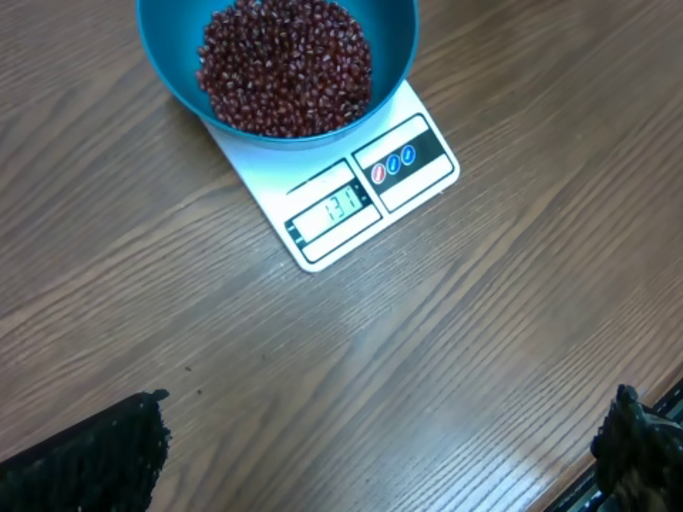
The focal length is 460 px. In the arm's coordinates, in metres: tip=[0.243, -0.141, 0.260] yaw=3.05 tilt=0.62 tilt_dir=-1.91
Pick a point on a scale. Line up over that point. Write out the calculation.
Scale: pixel (362, 199)
Where the gripper would land: (330, 349)
Offset right in the image ~ 0.022 m
Offset up in the image ~ 0.115 m
Image right, in the arm's axes = (cos(yaw), sin(yaw)) = (cos(3.05), sin(3.05)) = (-0.996, 0.091)
Image up, in the arm's axes = (-sin(yaw), cos(yaw)) = (-0.091, -0.996)
Move = offset right * image right + offset up * image up = 0.022 * (-0.996, 0.091) + 0.115 * (-0.091, -0.996) = (-0.032, -0.113) m
Target = tip + move = (0.243, -0.141) + (-0.032, -0.113) = (0.211, -0.254) m
Length of the move = sqrt((-0.032)**2 + (-0.113)**2) = 0.117 m
Lined up already (within 0.02 m)? 0.117 >= 0.02, so no
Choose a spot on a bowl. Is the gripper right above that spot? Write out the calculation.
Bowl: pixel (170, 77)
Where the gripper would land: (330, 349)
Offset right in the image ~ -0.102 m
Offset up in the image ~ 0.163 m
Image right, in the arm's axes = (cos(yaw), sin(yaw)) = (cos(3.05), sin(3.05)) = (-0.996, 0.091)
Image up, in the arm's axes = (-sin(yaw), cos(yaw)) = (-0.091, -0.996)
Move = offset right * image right + offset up * image up = -0.102 * (-0.996, 0.091) + 0.163 * (-0.091, -0.996) = (0.087, -0.172) m
Target = tip + move = (0.243, -0.141) + (0.087, -0.172) = (0.330, -0.313) m
Length of the move = sqrt(0.087**2 + (-0.172)**2) = 0.193 m
Lined up (within 0.02 m)? 0.193 >= 0.02, so no
